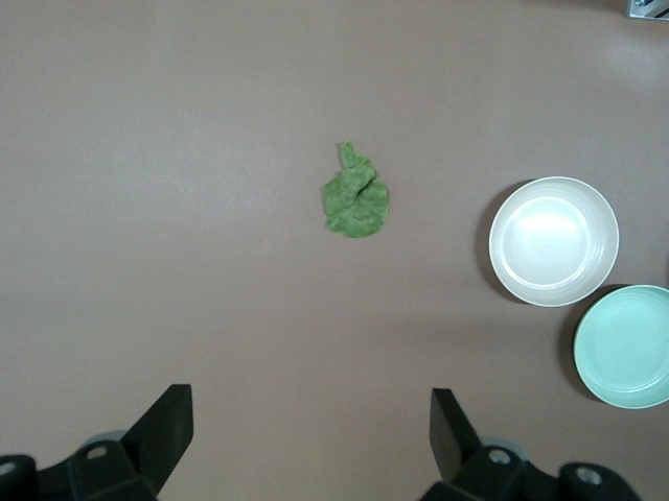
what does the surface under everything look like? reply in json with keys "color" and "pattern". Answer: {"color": "greyish beige", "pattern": "plain"}
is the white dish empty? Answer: yes, there's nothing in the white dish.
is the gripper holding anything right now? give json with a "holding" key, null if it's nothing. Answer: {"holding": null}
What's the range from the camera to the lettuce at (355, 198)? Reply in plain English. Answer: The camera is 62.2 centimetres from the lettuce at (355, 198).
